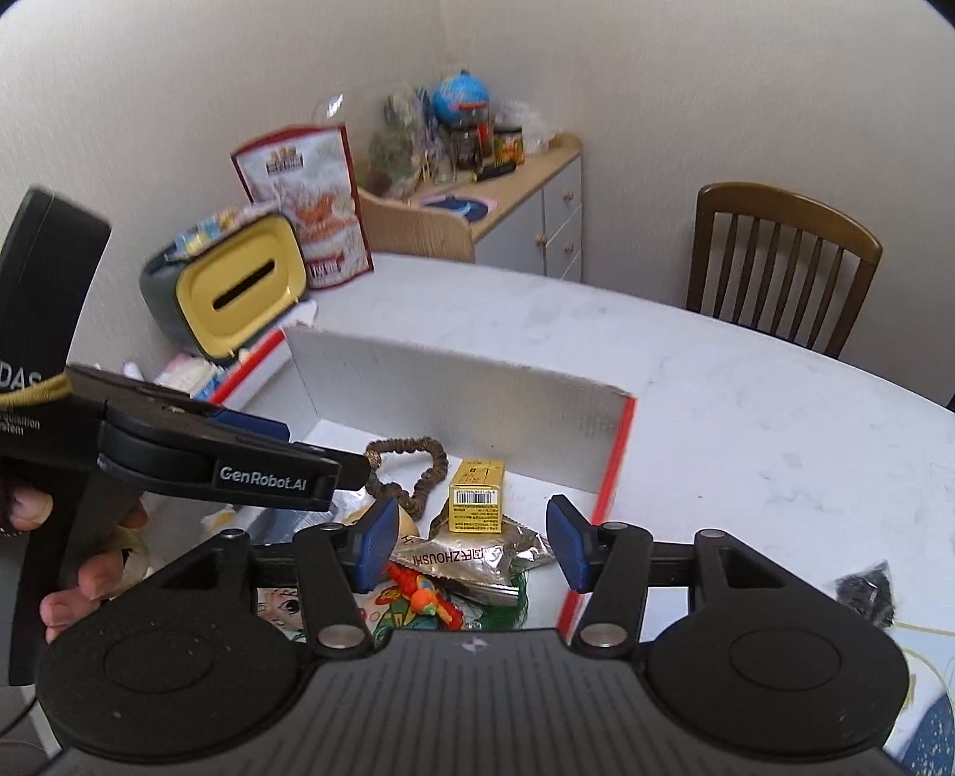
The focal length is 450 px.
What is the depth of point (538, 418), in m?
0.291
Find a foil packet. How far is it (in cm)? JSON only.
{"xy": [476, 567], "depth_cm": 24.0}
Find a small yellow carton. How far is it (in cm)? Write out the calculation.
Pixel: (478, 480)
Opposite edges: (449, 495), (501, 497)
Apparent size = √((501 − 449)² + (497 − 495)²) = 52 px
Real size ≈ 3.0 cm
Distance = focal length × real size ÷ apparent size = 450 × 3.0 ÷ 52 = 26.0 cm
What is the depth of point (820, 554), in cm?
25.0
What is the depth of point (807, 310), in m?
0.828
